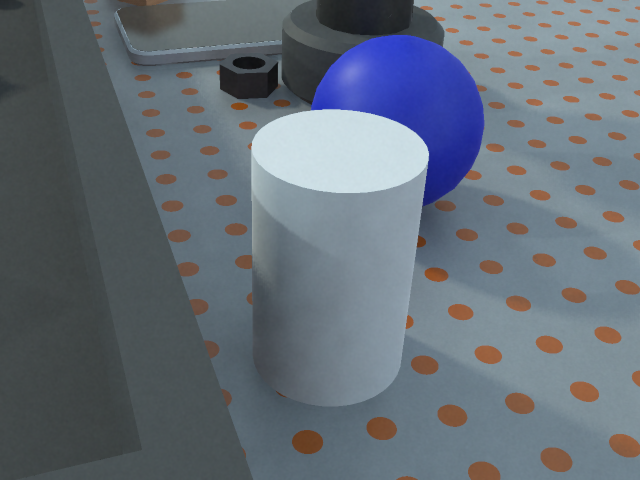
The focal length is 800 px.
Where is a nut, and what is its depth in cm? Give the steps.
Location: (248, 75)
Opposite edges: (220, 76), (277, 76)
Span in pixels = 277 - 220 = 57 px
Actual span ≈ 2.8 cm
Distance = focal length * actual span / span in pixels = 800 * 2.8 / 57 = 39.3 cm
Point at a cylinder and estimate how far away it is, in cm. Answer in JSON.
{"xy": [333, 252], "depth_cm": 19.7}
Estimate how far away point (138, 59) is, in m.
0.422
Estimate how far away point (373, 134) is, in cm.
21.3
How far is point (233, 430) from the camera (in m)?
0.120
